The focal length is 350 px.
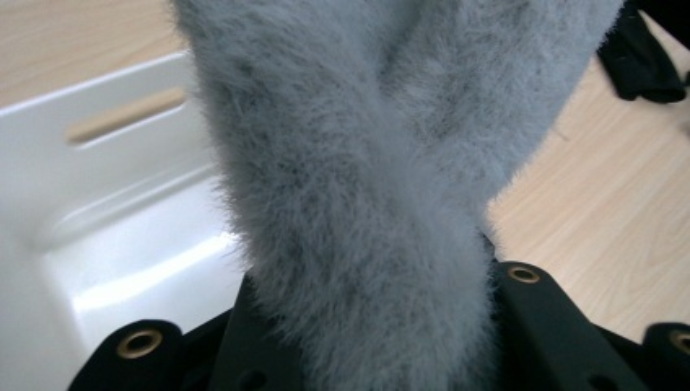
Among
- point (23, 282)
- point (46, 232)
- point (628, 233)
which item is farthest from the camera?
point (628, 233)

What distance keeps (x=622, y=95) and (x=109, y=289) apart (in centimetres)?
56.4

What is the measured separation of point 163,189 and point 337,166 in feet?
0.804

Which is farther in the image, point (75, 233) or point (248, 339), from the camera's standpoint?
point (75, 233)

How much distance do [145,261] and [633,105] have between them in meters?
0.550

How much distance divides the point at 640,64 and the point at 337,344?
55.3cm

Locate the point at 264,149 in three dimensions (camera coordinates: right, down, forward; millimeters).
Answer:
(-15, -9, 65)

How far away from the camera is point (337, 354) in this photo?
0.197ft

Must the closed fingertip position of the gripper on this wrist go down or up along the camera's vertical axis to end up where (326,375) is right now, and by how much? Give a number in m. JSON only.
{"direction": "down", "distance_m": 0.023}

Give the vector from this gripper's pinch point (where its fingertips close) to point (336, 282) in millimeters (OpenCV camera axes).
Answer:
(-11, 8, -51)

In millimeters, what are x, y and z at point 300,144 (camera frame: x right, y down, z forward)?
(-8, -9, 65)

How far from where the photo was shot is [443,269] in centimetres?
6.4

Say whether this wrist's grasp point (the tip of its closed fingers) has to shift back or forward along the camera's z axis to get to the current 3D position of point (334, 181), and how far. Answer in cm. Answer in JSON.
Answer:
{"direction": "back", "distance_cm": 4.9}

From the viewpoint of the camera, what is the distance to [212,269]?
254mm

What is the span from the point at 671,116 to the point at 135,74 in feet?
1.884

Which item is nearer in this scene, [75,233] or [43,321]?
[43,321]

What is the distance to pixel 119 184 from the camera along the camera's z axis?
0.257 m

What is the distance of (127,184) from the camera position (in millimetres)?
260

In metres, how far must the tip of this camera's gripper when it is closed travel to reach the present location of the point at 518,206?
0.266

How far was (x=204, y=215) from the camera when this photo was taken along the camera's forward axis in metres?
0.267

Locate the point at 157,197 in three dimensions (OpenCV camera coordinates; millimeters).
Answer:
(-142, 2, 265)

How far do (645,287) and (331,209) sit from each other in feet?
1.282

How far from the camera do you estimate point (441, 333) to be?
62 millimetres

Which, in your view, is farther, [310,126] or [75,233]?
[75,233]

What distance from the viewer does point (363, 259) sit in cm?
6.2

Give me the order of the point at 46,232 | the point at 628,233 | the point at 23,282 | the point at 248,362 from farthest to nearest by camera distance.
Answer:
the point at 628,233 → the point at 46,232 → the point at 23,282 → the point at 248,362

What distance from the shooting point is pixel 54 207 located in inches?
9.38
